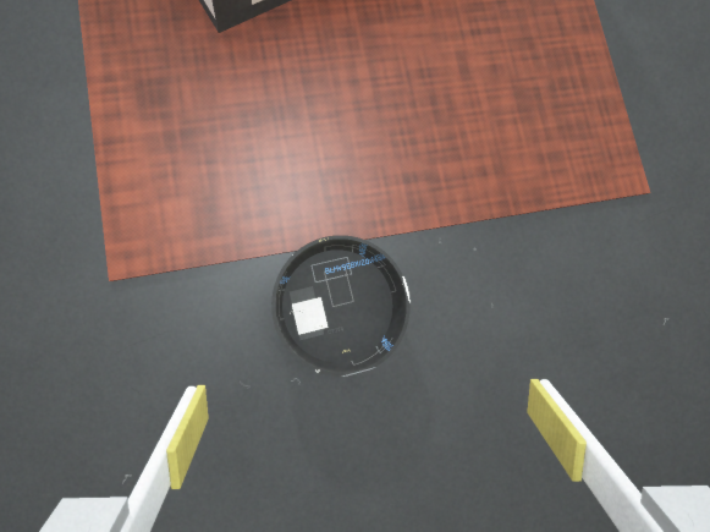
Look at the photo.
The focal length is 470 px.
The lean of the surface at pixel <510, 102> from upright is 90°.
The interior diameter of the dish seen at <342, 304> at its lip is 2.6in.
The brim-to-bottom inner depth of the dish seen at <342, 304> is 0.5in.
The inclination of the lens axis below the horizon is 78°.
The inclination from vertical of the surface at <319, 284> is 90°.
